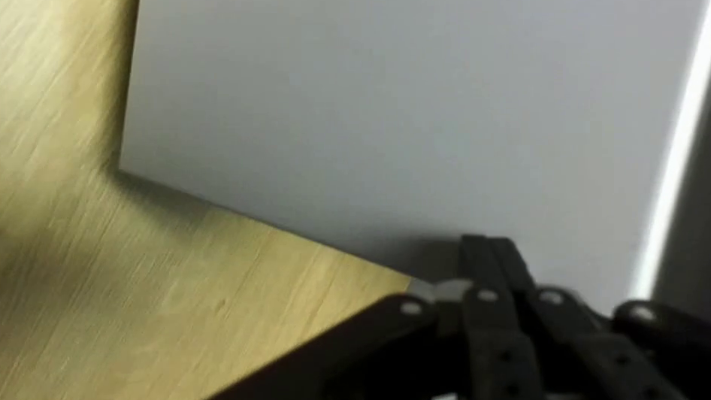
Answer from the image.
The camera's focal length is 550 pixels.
larger camera distance the spot at x=449, y=201 or the spot at x=105, y=49: spot at x=105, y=49
the spot at x=190, y=187 depth estimate (cm): 21
Euclidean the spot at x=190, y=187–the spot at x=145, y=153 (cm): 3
direct distance the spot at x=449, y=201–the spot at x=428, y=51 (cm): 5
